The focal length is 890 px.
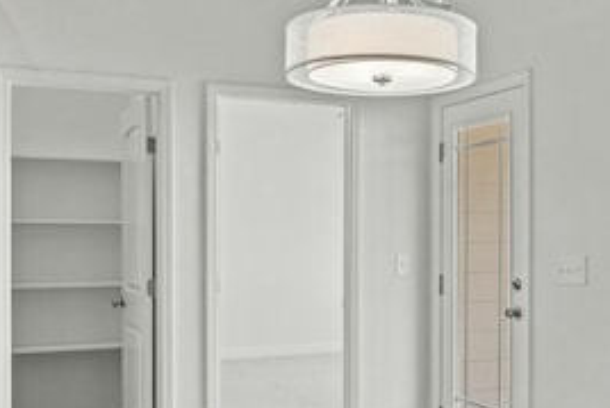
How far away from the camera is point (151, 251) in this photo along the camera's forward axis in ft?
15.8

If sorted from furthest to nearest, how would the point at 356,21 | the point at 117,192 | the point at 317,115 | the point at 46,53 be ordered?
the point at 317,115
the point at 117,192
the point at 46,53
the point at 356,21

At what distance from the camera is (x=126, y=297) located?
211 inches

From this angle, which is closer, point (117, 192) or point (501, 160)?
point (501, 160)

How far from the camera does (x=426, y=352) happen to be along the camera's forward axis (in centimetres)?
523

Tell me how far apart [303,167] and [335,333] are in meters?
1.51

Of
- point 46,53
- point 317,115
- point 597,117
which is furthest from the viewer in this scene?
point 317,115

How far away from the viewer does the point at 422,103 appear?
5243 millimetres

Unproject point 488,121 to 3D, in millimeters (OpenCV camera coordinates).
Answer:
(979, -435, 4703)

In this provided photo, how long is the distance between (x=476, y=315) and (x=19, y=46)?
8.88ft

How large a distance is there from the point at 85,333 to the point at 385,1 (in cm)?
440

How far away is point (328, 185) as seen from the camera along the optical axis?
26.1 ft

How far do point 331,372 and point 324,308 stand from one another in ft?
2.11

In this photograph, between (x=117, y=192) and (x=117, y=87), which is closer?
(x=117, y=87)

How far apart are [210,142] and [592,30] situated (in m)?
2.06

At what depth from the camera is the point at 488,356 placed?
4698 mm

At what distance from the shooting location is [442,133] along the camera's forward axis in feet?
16.9

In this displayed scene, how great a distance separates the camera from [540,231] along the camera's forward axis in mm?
4210

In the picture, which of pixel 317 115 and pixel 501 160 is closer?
pixel 501 160

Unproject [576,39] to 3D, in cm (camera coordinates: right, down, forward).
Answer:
(123, -74, 396)

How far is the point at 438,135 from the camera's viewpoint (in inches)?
204

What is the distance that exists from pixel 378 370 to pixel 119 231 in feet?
7.15

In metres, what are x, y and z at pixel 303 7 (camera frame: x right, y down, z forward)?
(0.00, -1.10, 5.07)
